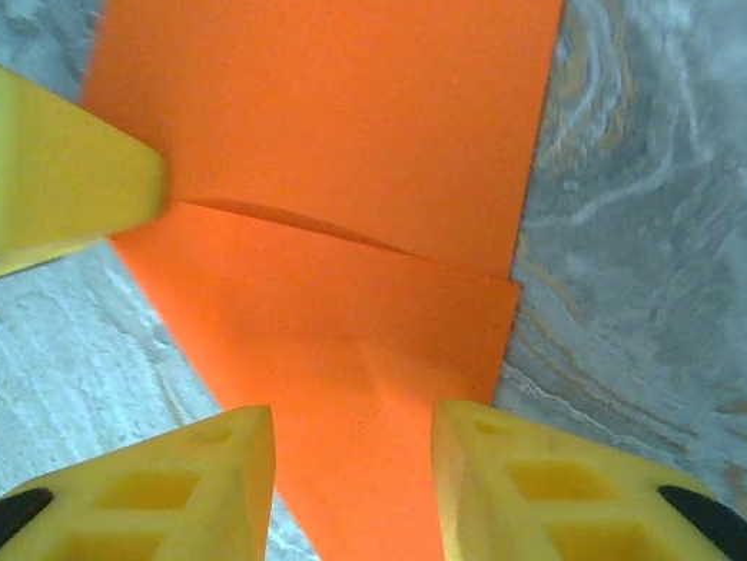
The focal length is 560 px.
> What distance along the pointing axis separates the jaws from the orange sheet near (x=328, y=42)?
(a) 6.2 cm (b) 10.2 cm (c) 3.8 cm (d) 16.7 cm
a
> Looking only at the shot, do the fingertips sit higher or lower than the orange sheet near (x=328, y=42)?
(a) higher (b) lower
b
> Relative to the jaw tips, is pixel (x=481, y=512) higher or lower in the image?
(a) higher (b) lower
b
